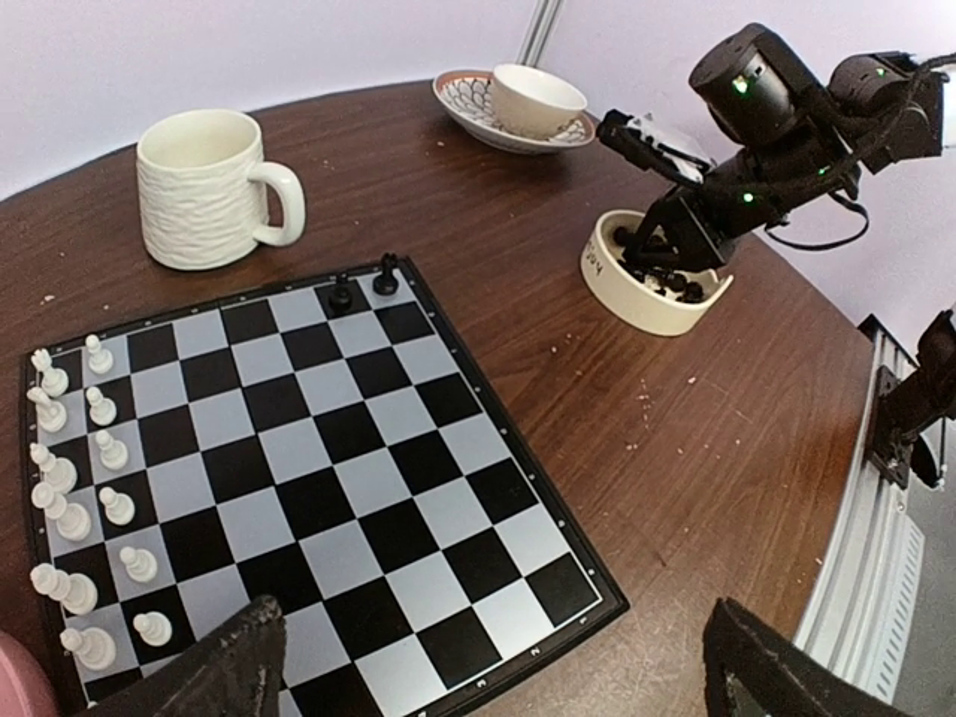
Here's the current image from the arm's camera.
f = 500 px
- Does reaching the board at 330,462 mean moving the hand left or right?
- Left
- Give the end-effector-frame move to the mug at 203,175, all three parts.
- 18.3 centimetres to the left; 9.1 centimetres up; 22.5 centimetres forward
- how far ahead of the gripper tips is the board at 330,462 along its axis
- About 14.5 centimetres
